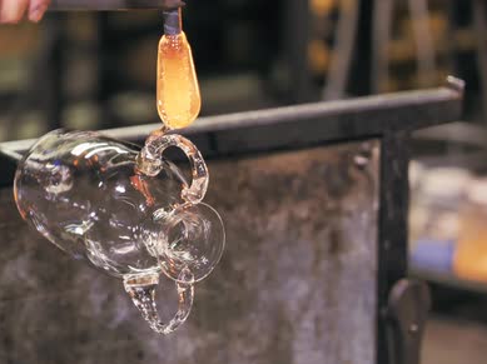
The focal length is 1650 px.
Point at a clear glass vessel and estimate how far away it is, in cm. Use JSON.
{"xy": [124, 210], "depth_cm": 160.3}
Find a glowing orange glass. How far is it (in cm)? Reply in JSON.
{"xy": [177, 83], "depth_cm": 156.8}
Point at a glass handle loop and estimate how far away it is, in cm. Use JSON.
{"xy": [192, 153], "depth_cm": 157.6}
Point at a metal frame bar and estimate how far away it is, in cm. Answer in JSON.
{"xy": [391, 242], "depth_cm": 203.4}
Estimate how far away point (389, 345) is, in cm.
201.1
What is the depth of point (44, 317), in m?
1.787
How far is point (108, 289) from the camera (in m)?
1.819
